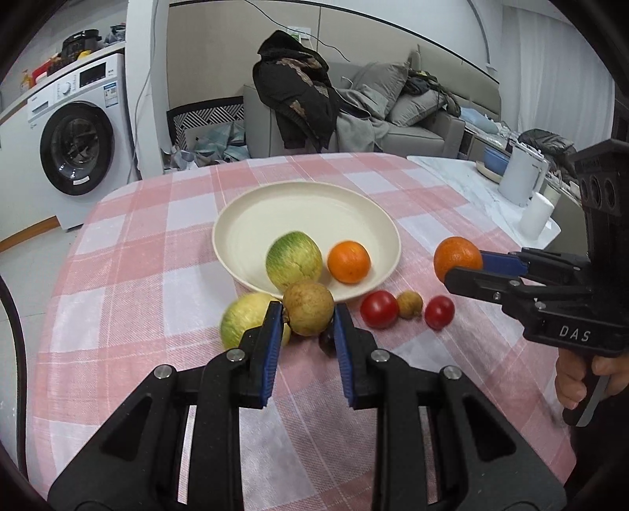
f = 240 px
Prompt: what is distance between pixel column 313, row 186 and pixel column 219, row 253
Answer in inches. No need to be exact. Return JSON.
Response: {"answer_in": 7}

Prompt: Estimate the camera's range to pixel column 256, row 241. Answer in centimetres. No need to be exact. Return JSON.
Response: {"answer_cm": 26}

